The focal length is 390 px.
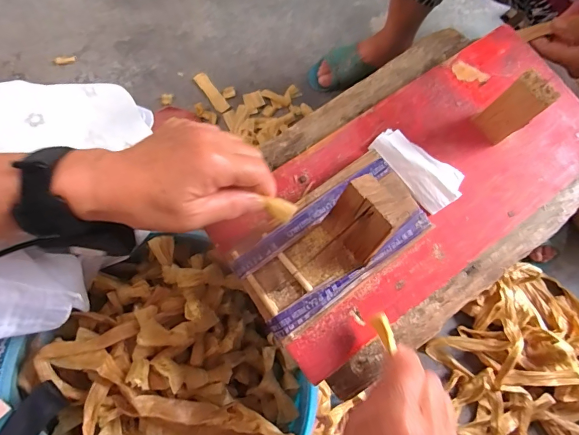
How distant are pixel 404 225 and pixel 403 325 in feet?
0.288

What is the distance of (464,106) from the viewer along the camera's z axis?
0.384 m

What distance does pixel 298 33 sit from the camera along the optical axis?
911 mm

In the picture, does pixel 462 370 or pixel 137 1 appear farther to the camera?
pixel 137 1

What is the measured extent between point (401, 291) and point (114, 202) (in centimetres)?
23.8

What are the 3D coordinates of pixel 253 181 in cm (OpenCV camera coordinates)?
(-2.7, -2.6, 28.5)

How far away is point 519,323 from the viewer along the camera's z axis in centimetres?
73.4

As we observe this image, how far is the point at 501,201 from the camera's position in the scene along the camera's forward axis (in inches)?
14.19

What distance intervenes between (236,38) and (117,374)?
761 millimetres

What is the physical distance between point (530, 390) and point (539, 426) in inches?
2.66

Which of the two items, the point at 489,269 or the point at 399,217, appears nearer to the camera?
the point at 399,217

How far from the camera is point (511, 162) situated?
1.219 ft

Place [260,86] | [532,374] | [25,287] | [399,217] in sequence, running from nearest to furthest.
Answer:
[399,217], [25,287], [532,374], [260,86]

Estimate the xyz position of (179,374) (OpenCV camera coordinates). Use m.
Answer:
(-0.104, 0.149, 0.372)

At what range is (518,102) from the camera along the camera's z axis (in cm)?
32.3

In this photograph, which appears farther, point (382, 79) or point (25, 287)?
point (382, 79)

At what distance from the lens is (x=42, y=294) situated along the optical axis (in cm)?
34.8

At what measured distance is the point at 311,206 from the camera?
32.5cm

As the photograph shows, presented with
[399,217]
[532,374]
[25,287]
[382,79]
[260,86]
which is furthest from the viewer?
[260,86]

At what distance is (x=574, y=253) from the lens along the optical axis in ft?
2.751

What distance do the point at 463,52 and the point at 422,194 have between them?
0.169 m

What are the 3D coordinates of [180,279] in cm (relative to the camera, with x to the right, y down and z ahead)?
(-11.1, 6.3, 39.9)

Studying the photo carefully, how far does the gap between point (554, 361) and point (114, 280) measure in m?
0.755
